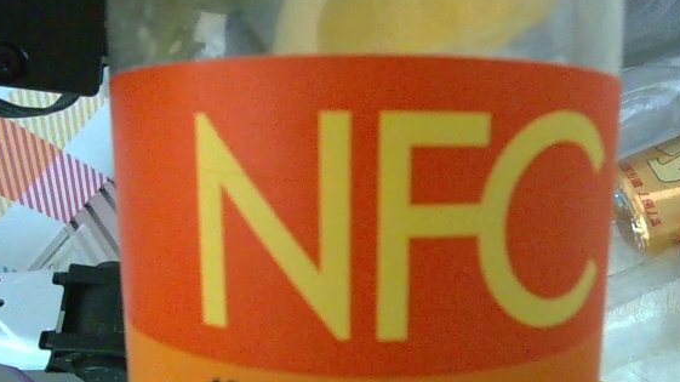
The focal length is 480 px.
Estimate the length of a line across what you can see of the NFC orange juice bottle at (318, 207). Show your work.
Actual size ≈ 5.4 cm
Edge pixels: (120, 207), (609, 207)
Size in the image = 609 - 120 = 489 px
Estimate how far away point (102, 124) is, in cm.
62.2
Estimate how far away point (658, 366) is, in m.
0.304
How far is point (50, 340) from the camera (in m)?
0.323
